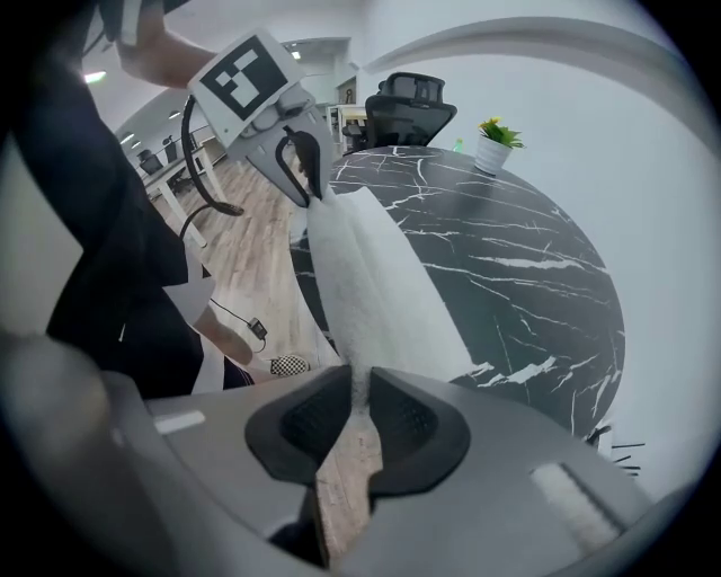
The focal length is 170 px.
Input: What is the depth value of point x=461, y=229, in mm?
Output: 227 mm.
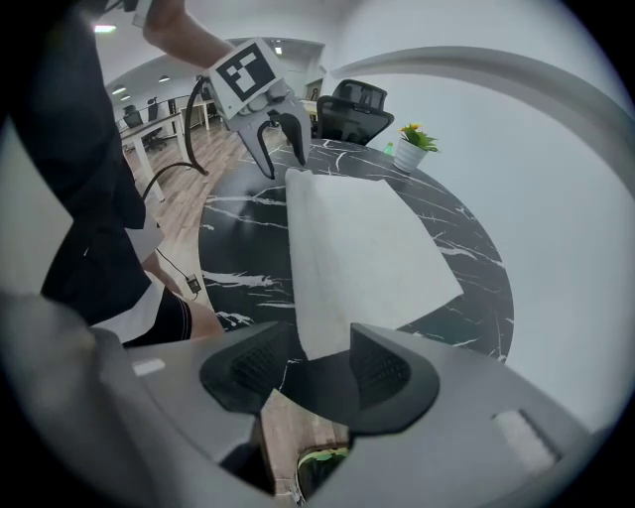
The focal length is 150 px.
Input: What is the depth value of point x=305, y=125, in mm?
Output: 191 mm.
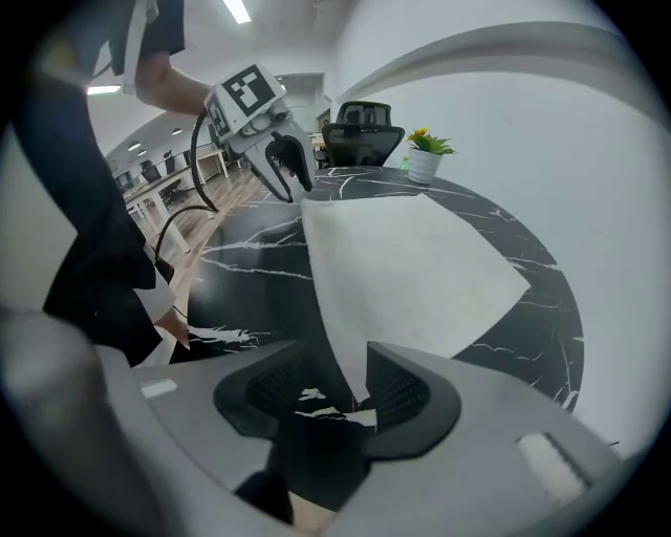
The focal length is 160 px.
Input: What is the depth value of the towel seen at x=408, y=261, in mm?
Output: 193 mm.
